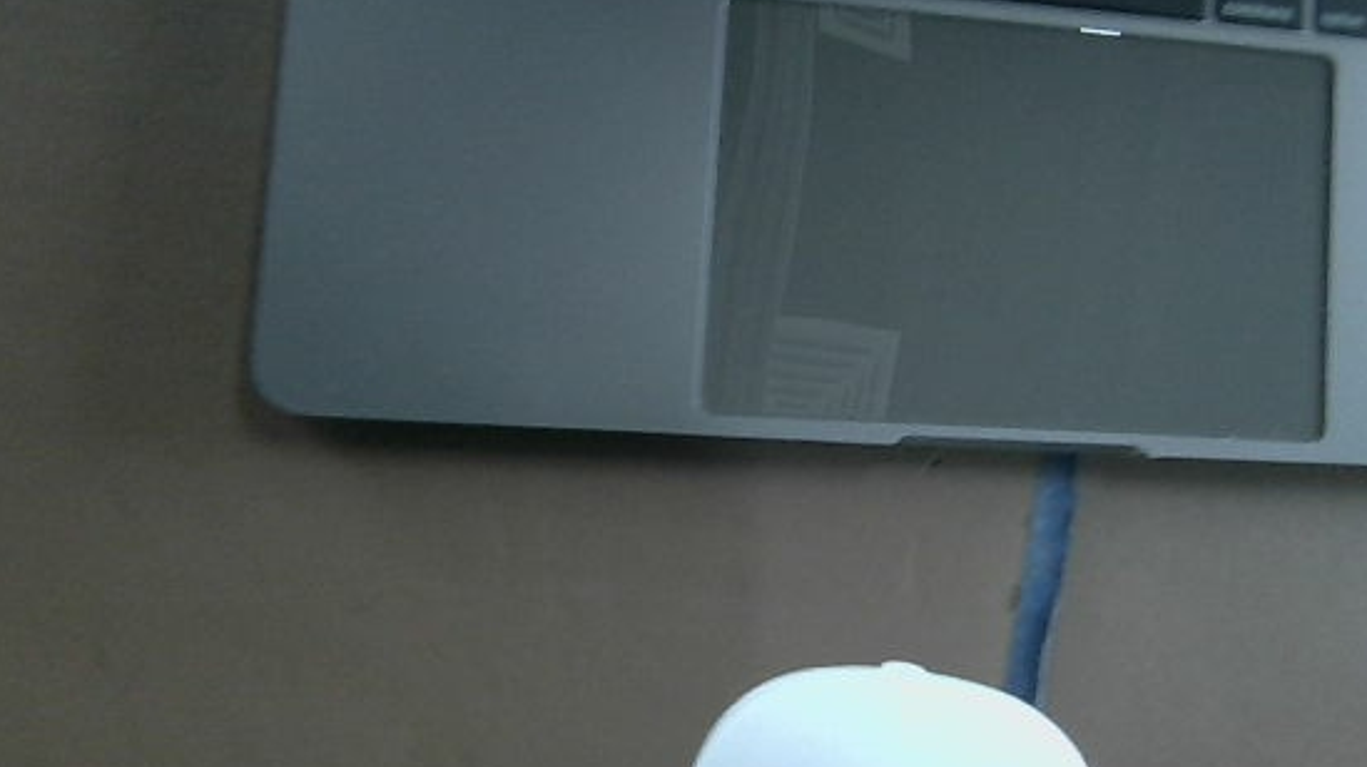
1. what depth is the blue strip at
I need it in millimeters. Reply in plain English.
The depth of the blue strip is 252 mm.
